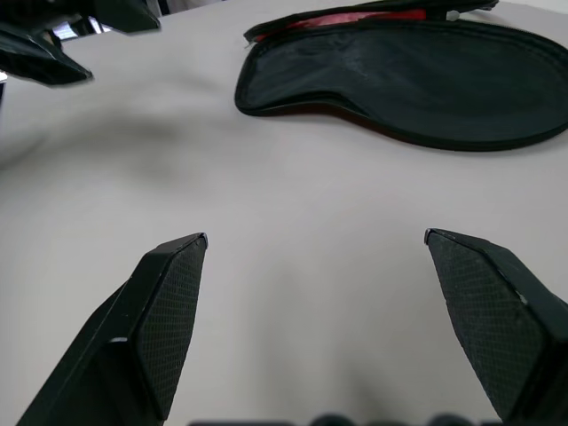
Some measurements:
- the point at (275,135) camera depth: 27.3 cm
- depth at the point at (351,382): 13.3 cm
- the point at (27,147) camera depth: 30.4 cm
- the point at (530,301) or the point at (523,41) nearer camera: the point at (530,301)
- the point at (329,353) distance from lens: 14.3 cm
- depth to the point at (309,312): 15.6 cm
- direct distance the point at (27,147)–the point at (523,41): 45.2 cm
